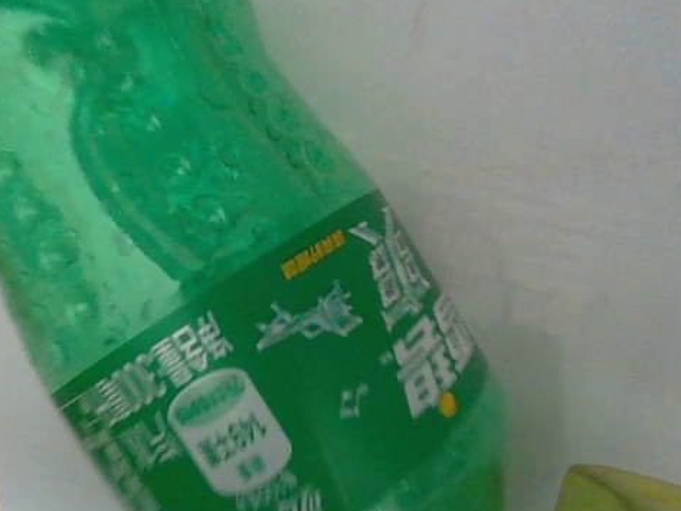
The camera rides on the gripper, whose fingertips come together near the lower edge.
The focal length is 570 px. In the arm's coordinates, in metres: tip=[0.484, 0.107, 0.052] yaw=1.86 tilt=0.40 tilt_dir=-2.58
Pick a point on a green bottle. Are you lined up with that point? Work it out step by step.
Green bottle: pixel (244, 337)
Where the gripper would land: (276, 493)
Offset right in the image ≈ 0.000 m
Offset up in the image ≈ 0.030 m
Image right, in the arm's axes = (cos(yaw), sin(yaw)) = (cos(1.86), sin(1.86)) = (-0.285, 0.958)
Image up, in the arm's axes = (-sin(yaw), cos(yaw)) = (-0.958, -0.285)
Move = offset right × image right + offset up × image up = 0.000 × (-0.285, 0.958) + 0.030 × (-0.958, -0.285) = (-0.029, -0.009) m
Target = tip + move = (0.484, 0.107) + (-0.029, -0.009) = (0.455, 0.098) m
Length of the move = √((-0.029)² + (-0.009)²) = 0.030 m
Lined up (within 0.02 m)? 0.030 ≥ 0.02, so no
